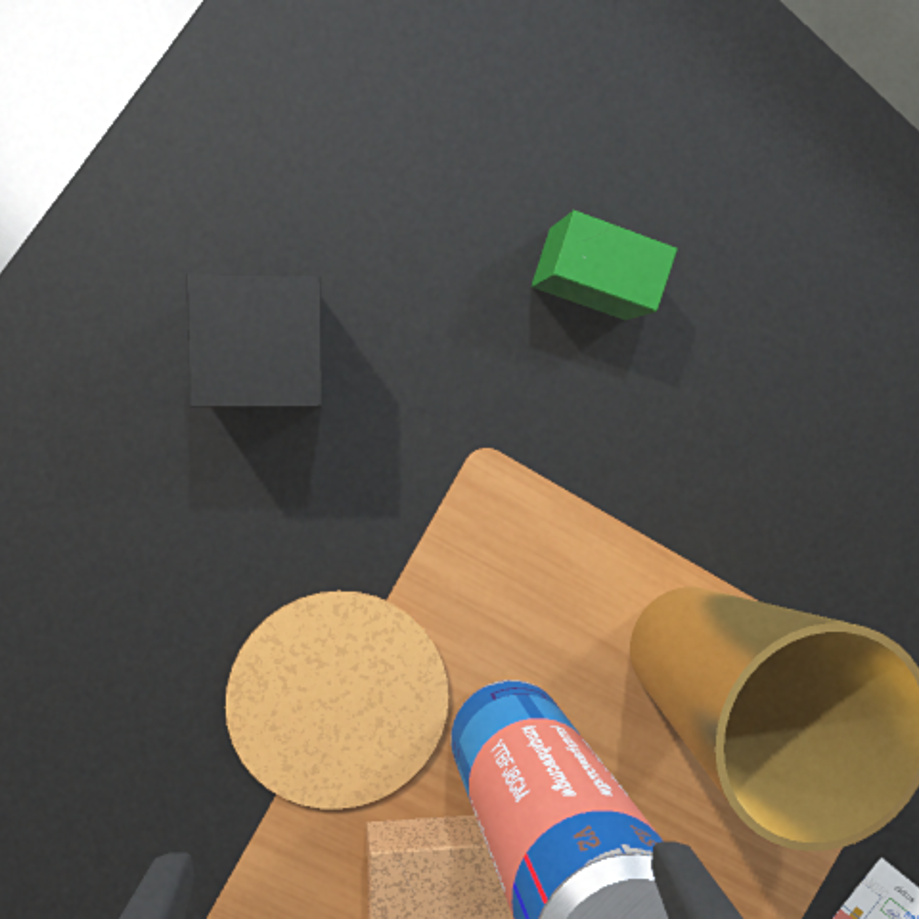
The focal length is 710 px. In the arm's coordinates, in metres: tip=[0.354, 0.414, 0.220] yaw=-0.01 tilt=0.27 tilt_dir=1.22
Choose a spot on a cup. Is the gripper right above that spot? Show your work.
Cup: pixel (795, 718)
Going straight down, the gripper lands at: (362, 586)
Offset right in the picture ≈ 0.178 m
Offset up in the picture ≈ -0.053 m
Picture right, in the arm's axes = (cos(yaw), sin(yaw)) = (cos(-0.01), sin(-0.01)) = (1.000, -0.010)
Picture up, in the arm's axes = (-sin(yaw), cos(yaw)) = (0.010, 1.000)
Move = offset right × picture right + offset up × picture up = 0.178 × (1.000, -0.010) + (-0.053) × (0.010, 1.000) = (0.177, -0.055) m
Target = tip + move = (0.354, 0.414) + (0.177, -0.055) = (0.531, 0.359) m
Distance to move = √(0.177² + (-0.055)²) = 0.185 m
Lined up (within 0.02 m)? 0.185 ≥ 0.02, so no
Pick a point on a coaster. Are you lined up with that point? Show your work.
Coaster: pixel (337, 699)
Going straight down, the gripper lands at: (362, 586)
Offset right in the picture ≈ -0.012 m
Offset up in the picture ≈ -0.050 m
Picture right, in the arm's axes = (cos(yaw), sin(yaw)) = (cos(-0.01), sin(-0.01)) = (1.000, -0.010)
Picture up, in the arm's axes = (-sin(yaw), cos(yaw)) = (0.010, 1.000)
Move = offset right × picture right + offset up × picture up = -0.012 × (1.000, -0.010) + (-0.050) × (0.010, 1.000) = (-0.013, -0.050) m
Target = tip + move = (0.354, 0.414) + (-0.013, -0.050) = (0.341, 0.364) m
Distance to move = √((-0.013)² + (-0.050)²) = 0.052 m
Lined up (within 0.02 m)? 0.052 ≥ 0.02, so no
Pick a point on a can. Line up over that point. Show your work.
Can: pixel (552, 810)
Going straight down, the gripper lands at: (362, 586)
Offset right in the picture ≈ 0.053 m
Offset up in the picture ≈ -0.047 m
Picture right, in the arm's axes = (cos(yaw), sin(yaw)) = (cos(-0.01), sin(-0.01)) = (1.000, -0.010)
Picture up, in the arm's axes = (-sin(yaw), cos(yaw)) = (0.010, 1.000)
Move = offset right × picture right + offset up × picture up = 0.053 × (1.000, -0.010) + (-0.047) × (0.010, 1.000) = (0.053, -0.048) m
Target = tip + move = (0.354, 0.414) + (0.053, -0.048) = (0.407, 0.366) m
Distance to move = √(0.053² + (-0.048)²) = 0.072 m
Lined up before the move (within 0.02 m)? 0.072 ≥ 0.02, so no
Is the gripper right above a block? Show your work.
Block: pixel (604, 267)
Going straight down, the gripper lands at: (362, 586)
Offset right in the picture ≈ 0.098 m
Offset up in the picture ≈ 0.134 m
Picture right, in the arm's axes = (cos(yaw), sin(yaw)) = (cos(-0.01), sin(-0.01)) = (1.000, -0.010)
Picture up, in the arm's axes = (-sin(yaw), cos(yaw)) = (0.010, 1.000)
Move = offset right × picture right + offset up × picture up = 0.098 × (1.000, -0.010) + 0.134 × (0.010, 1.000) = (0.099, 0.133) m
Target = tip + move = (0.354, 0.414) + (0.099, 0.133) = (0.453, 0.547) m
Distance to move = √(0.099² + 0.133²) = 0.166 m
Lined up (within 0.02 m)? 0.166 ≥ 0.02, so no
